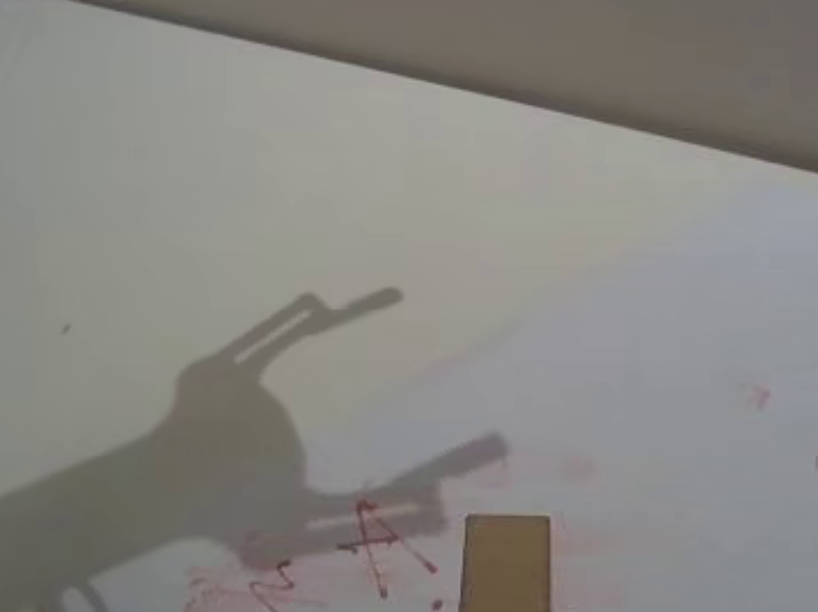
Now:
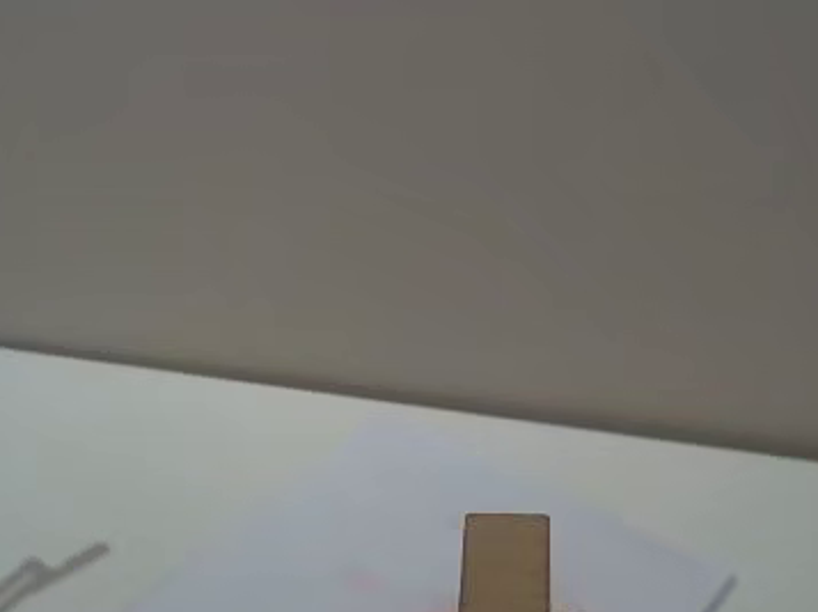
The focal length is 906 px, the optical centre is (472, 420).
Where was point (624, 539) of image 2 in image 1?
out of view
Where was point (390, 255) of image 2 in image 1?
out of view
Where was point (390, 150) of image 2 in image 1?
out of view
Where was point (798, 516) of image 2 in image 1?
out of view
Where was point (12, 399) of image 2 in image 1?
[287, 104]
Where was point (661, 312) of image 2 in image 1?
out of view
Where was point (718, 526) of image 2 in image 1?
out of view
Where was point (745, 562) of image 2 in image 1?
out of view
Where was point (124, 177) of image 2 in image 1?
out of view
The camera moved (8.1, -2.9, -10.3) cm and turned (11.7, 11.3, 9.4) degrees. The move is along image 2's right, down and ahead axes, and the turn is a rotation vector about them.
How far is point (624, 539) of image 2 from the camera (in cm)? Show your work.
Match in image 1: out of view, so can't triangulate
Depth ≈ 39.8 cm
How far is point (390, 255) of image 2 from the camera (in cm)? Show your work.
Match in image 1: out of view, so can't triangulate
Depth ≈ 43.9 cm
